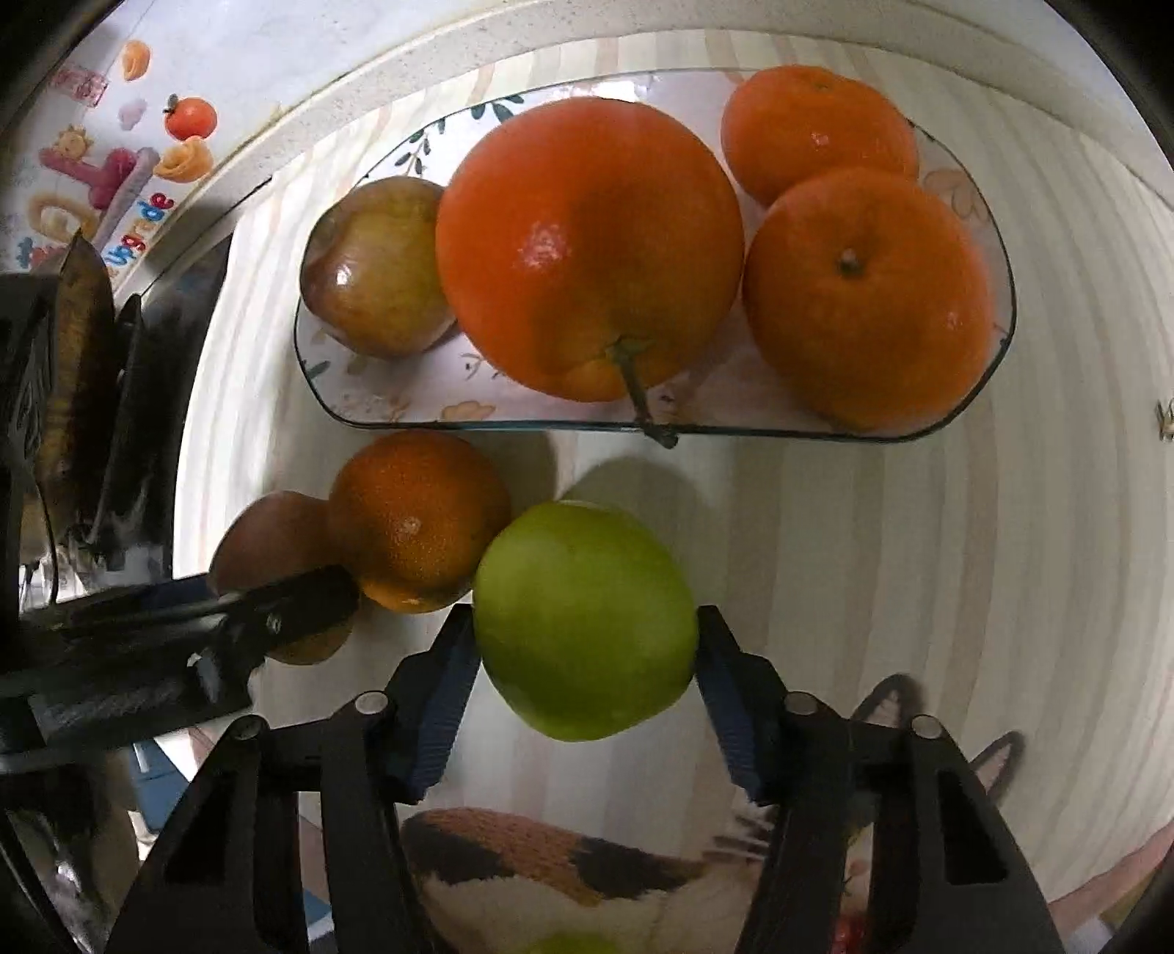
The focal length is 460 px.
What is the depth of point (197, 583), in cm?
13.0
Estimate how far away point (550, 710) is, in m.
0.093
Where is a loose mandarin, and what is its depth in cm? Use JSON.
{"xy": [419, 518], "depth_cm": 10.7}
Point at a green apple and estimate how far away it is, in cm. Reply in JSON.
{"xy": [584, 617], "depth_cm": 9.0}
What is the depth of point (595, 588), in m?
0.092
